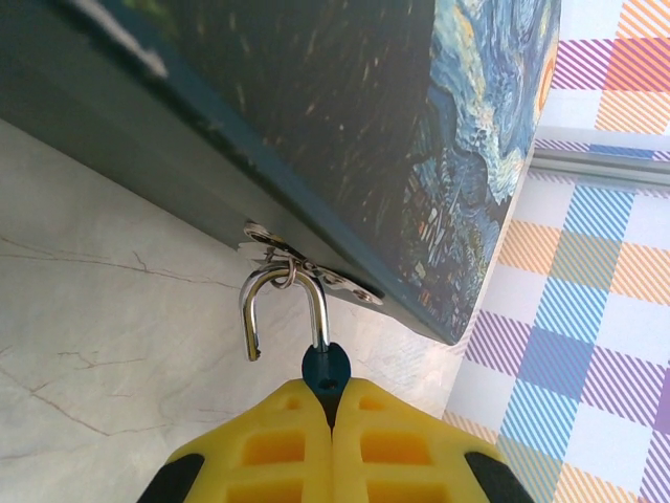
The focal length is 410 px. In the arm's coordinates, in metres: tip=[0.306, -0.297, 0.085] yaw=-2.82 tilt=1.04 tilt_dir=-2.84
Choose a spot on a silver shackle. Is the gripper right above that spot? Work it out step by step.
Silver shackle: pixel (273, 271)
Where the gripper would land: (145, 321)
Error right in the picture ~ 0.008 m
Error up in the picture ~ 0.026 m
Picture right, in the arm's axes = (cos(yaw), sin(yaw)) = (cos(-2.82), sin(-2.82)) = (-0.949, -0.316)
Picture up, in the arm's axes = (-sin(yaw), cos(yaw)) = (0.316, -0.949)
Move = error right * picture right + error up * picture up = 0.008 * (-0.949, -0.316) + 0.026 * (0.316, -0.949) = (0.001, -0.027) m
Goal = tip + move = (0.306, -0.297) + (0.001, -0.027) = (0.307, -0.324) m
Length of the move = sqrt(0.001**2 + (-0.027)**2) = 0.027 m
Lined up (within 0.02 m)? 0.027 >= 0.02, so no
